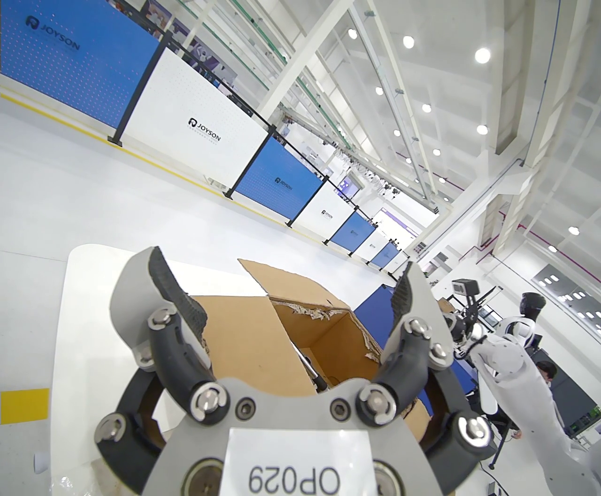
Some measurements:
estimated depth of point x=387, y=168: 8.63 metres
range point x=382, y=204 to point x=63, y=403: 9.70 metres
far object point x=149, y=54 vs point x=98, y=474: point x=149, y=54
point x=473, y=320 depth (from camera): 0.52 metres
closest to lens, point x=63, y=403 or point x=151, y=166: point x=63, y=403
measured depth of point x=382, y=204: 8.87 metres
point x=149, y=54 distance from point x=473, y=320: 2.93 metres
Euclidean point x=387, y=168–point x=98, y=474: 9.94 metres
